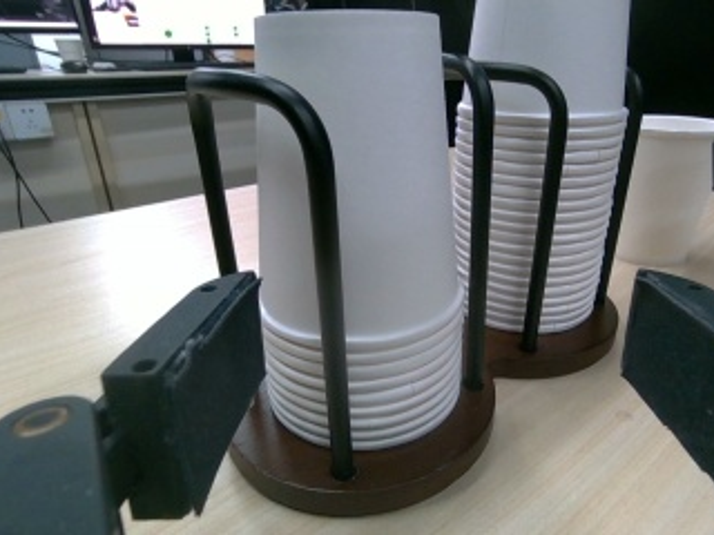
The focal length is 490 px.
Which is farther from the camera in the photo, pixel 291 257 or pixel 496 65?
pixel 496 65

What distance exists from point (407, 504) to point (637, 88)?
199mm

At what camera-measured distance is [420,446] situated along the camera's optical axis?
0.539ft

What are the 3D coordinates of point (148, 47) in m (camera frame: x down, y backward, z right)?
(-0.776, -1.769, -0.732)

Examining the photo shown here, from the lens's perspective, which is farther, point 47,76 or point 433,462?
point 47,76

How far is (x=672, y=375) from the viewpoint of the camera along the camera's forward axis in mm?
78

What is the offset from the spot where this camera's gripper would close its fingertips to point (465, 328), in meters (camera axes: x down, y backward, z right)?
(0.020, -0.106, 0.030)

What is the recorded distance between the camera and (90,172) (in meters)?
1.507

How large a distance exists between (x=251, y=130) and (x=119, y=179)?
1.486ft

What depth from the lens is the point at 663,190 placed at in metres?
0.291

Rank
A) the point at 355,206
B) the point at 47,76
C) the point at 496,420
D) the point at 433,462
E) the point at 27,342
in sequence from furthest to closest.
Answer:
the point at 47,76 → the point at 27,342 → the point at 496,420 → the point at 433,462 → the point at 355,206

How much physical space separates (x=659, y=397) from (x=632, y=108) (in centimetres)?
17.3

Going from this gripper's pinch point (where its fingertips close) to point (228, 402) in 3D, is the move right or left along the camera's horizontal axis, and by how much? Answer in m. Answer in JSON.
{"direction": "left", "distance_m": 0.039}

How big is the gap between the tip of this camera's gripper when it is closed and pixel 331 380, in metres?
0.043

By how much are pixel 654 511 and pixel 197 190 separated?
1.701 metres

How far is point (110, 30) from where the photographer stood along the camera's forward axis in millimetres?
1693

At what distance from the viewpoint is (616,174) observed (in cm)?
21.9

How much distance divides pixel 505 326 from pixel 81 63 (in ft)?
5.663

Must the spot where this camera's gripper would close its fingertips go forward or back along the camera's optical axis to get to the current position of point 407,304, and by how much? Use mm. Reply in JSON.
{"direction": "forward", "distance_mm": 37}

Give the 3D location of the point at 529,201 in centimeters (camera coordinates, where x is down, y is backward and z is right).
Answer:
(-2.8, -19.8, 7.3)

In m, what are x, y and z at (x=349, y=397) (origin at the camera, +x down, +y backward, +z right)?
(0.042, -0.157, -0.002)

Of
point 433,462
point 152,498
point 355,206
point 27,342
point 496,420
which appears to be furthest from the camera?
point 27,342

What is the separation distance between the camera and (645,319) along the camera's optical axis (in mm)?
84

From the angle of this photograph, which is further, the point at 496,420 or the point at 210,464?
the point at 496,420

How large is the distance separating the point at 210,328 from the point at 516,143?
0.522 feet

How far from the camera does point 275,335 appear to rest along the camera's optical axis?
161 millimetres

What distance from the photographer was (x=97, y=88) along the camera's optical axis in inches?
55.62
